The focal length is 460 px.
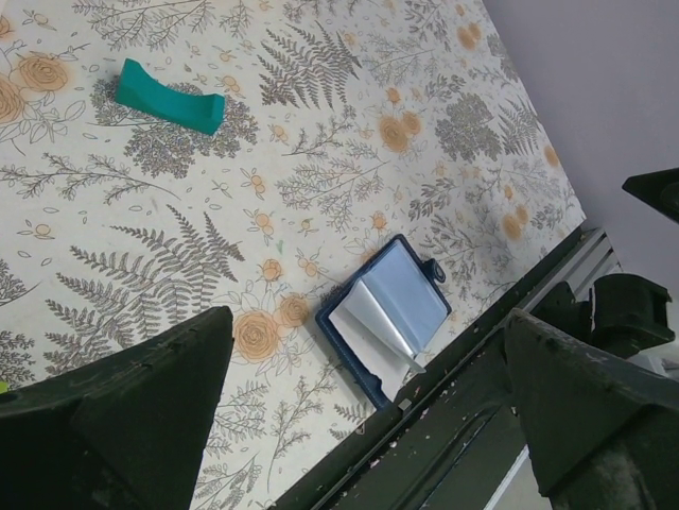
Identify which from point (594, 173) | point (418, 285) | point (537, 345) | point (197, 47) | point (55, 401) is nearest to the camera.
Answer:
point (55, 401)

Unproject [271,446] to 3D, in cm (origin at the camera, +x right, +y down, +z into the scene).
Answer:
(-5.1, 14.5, 34.7)

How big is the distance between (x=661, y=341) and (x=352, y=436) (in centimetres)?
34.2

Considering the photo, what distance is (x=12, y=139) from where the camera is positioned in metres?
0.31

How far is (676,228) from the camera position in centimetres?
70.0

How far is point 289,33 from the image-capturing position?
478 millimetres

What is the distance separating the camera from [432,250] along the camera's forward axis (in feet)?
1.68

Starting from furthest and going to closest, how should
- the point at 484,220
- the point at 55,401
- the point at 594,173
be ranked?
1. the point at 594,173
2. the point at 484,220
3. the point at 55,401

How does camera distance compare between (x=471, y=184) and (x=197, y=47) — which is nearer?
(x=197, y=47)

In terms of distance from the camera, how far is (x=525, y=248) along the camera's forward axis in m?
0.62

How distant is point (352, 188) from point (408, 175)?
0.09 m

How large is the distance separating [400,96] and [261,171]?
23.6 cm

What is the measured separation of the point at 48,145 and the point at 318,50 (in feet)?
0.94

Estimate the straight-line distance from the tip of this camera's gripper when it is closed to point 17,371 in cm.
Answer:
23.8

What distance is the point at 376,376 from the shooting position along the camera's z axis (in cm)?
39.5

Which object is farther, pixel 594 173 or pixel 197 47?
pixel 594 173

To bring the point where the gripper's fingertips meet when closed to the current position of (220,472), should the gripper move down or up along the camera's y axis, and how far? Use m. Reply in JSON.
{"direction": "down", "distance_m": 0.131}

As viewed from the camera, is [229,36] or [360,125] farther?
[360,125]

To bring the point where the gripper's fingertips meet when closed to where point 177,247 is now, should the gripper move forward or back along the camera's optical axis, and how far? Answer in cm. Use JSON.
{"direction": "forward", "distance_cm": 20.1}

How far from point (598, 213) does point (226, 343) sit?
2.644ft

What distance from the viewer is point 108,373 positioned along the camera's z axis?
0.09 m

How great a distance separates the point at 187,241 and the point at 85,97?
0.12 metres

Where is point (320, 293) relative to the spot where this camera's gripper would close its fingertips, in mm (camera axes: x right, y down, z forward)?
(-24, 14, 262)

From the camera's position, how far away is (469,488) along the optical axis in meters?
0.44

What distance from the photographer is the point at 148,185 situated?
1.151ft

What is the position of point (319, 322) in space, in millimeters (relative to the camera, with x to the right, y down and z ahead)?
(-15, 56, 379)

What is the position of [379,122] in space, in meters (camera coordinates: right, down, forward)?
(0.046, -0.150, 0.519)
